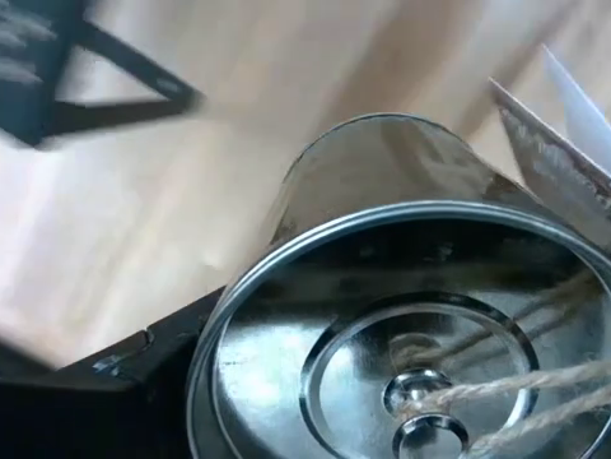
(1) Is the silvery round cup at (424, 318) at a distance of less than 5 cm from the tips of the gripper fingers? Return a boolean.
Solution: true
